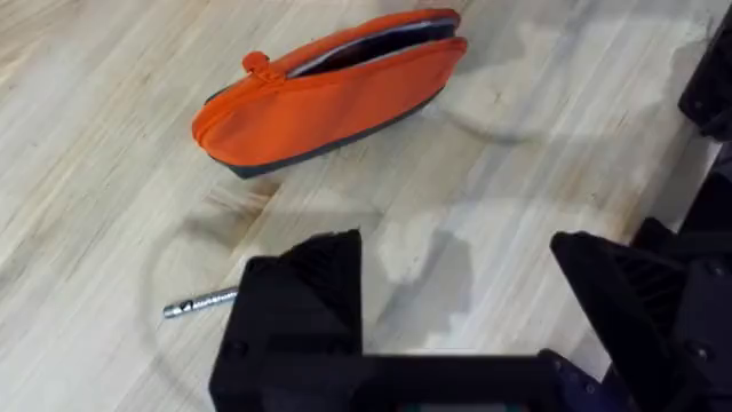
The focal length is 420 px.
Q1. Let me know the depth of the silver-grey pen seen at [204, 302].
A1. 346 mm.

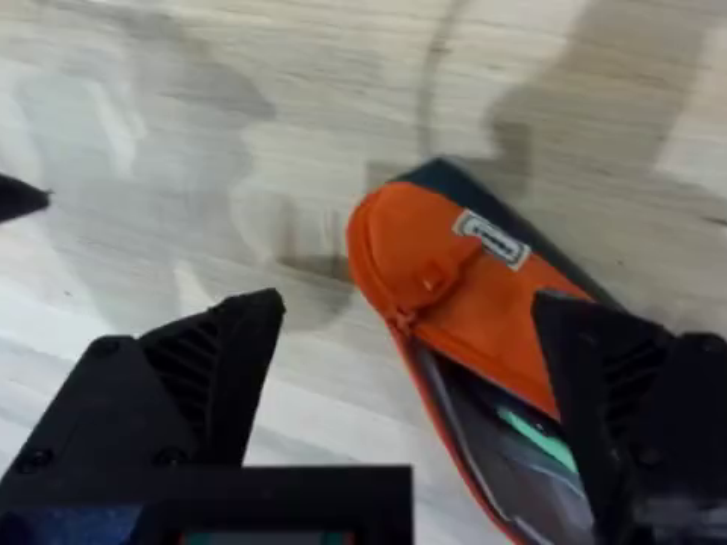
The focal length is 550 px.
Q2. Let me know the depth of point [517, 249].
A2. 265 mm.

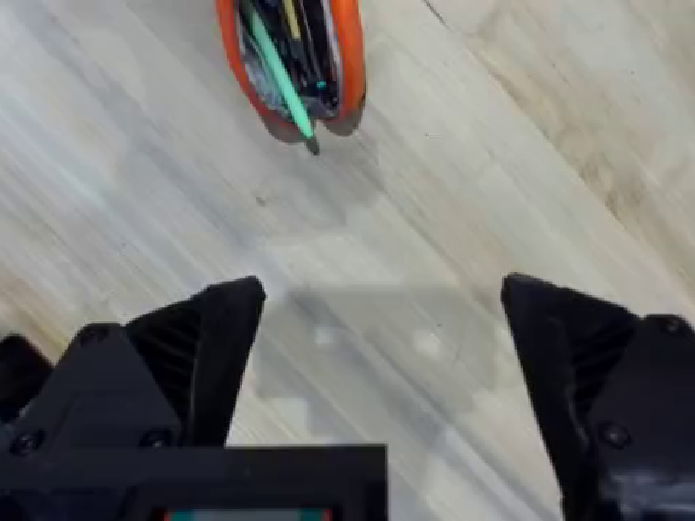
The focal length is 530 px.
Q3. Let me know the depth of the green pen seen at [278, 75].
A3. 371 mm.

